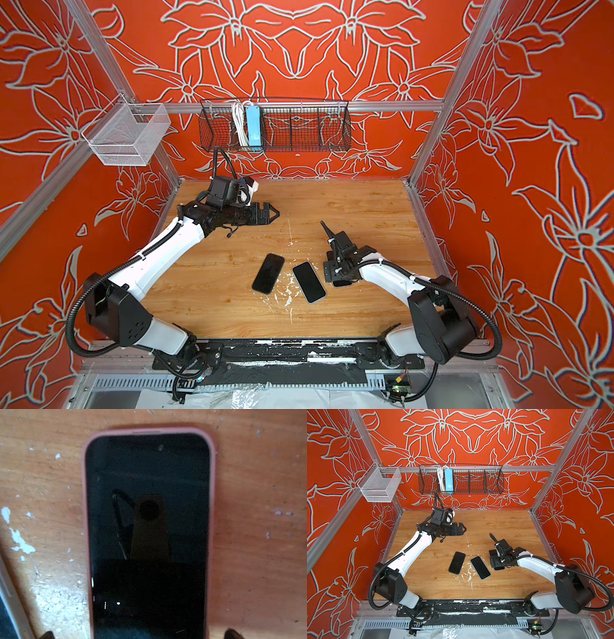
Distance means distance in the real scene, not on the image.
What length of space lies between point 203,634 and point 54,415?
16.1 centimetres

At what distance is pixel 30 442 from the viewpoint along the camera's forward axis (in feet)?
0.360

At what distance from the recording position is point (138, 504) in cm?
11.1

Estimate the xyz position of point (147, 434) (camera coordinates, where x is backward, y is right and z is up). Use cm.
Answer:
(-10.7, -0.4, 4.8)

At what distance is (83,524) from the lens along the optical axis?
114 mm

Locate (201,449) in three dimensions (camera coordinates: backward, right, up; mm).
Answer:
(-108, 27, 40)

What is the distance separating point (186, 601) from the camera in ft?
0.380

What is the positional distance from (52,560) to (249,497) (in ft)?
0.433

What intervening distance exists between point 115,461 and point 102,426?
0.022m

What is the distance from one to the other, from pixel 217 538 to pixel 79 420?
10.9 cm

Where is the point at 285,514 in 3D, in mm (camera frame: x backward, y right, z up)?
(-118, 81, 5)

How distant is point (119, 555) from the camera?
0.112m

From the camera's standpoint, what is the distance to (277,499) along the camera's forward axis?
4.63 inches

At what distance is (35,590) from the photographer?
115 millimetres

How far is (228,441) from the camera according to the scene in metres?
0.115

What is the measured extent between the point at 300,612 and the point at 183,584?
8.0 centimetres

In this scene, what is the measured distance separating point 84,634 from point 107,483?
97 millimetres

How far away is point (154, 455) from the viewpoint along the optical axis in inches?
4.27
